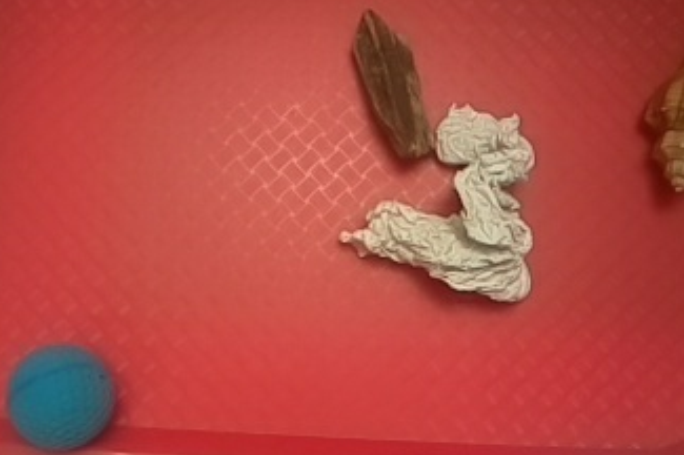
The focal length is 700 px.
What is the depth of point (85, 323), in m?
0.294
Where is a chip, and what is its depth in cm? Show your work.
Location: (390, 85)
Endpoints: (369, 12), (414, 161)
Span in the image = sqrt((414 - 369)**2 + (161 - 12)**2) = 156 px
True span ~ 6.7 cm
Distance from the camera = focal length * true span / span in the image = 700 * 6.7 / 156 = 30.1 cm
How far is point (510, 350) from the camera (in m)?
0.287
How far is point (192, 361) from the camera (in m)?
0.291
